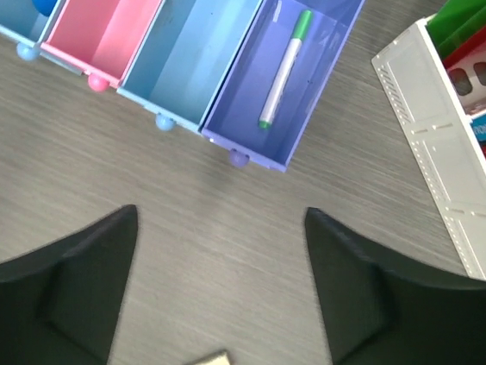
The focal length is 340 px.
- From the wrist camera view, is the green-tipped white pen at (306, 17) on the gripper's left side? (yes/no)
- no
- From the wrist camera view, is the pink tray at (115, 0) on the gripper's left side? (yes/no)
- yes
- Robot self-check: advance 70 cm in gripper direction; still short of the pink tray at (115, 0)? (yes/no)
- no
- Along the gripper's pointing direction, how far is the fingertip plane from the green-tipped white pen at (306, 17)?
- 24.1 cm
